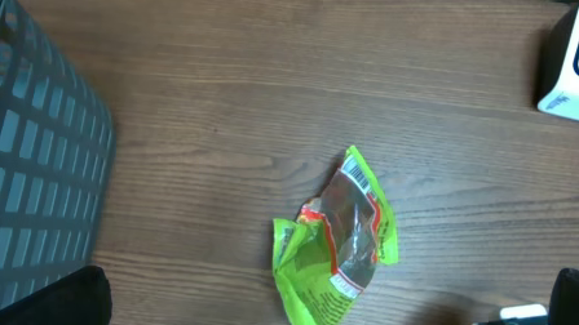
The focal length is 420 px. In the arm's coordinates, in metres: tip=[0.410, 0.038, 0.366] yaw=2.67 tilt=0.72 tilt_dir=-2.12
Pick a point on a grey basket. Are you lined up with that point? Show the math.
Grey basket: at (10, 127)
Where the gripper would land if lowered vertically: (298, 264)
Gap right in the image: about -0.195 m
Gap up in the image: about 0.087 m
Image right, in the arm's axes = (cos(yaw), sin(yaw)) = (cos(2.67), sin(2.67)) = (-0.891, 0.454)
Image up, in the arm's axes = (-sin(yaw), cos(yaw)) = (-0.454, -0.891)
Move = gap right * image right + gap up * image up = -0.195 * (-0.891, 0.454) + 0.087 * (-0.454, -0.891) = (0.134, -0.166) m
New position = tip + move = (0.410, 0.038) + (0.134, -0.166) = (0.544, -0.128) m
Length of the move = sqrt(0.134^2 + (-0.166)^2) = 0.213 m
Lined up (within 0.02 m)? 0.213 >= 0.02, so no
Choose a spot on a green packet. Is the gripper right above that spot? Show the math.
Green packet: at (332, 244)
Where the gripper would land if lowered vertically: (298, 264)
Gap right in the image: about 0.032 m
Gap up in the image: about 0.019 m
Image right, in the arm's axes = (cos(yaw), sin(yaw)) = (cos(2.67), sin(2.67)) = (-0.891, 0.454)
Image up, in the arm's axes = (-sin(yaw), cos(yaw)) = (-0.454, -0.891)
Move = gap right * image right + gap up * image up = 0.032 * (-0.891, 0.454) + 0.019 * (-0.454, -0.891) = (-0.037, -0.002) m
New position = tip + move = (0.410, 0.038) + (-0.037, -0.002) = (0.373, 0.036) m
Length of the move = sqrt((-0.037)^2 + (-0.002)^2) = 0.037 m
Lined up (within 0.02 m)? 0.037 >= 0.02, so no
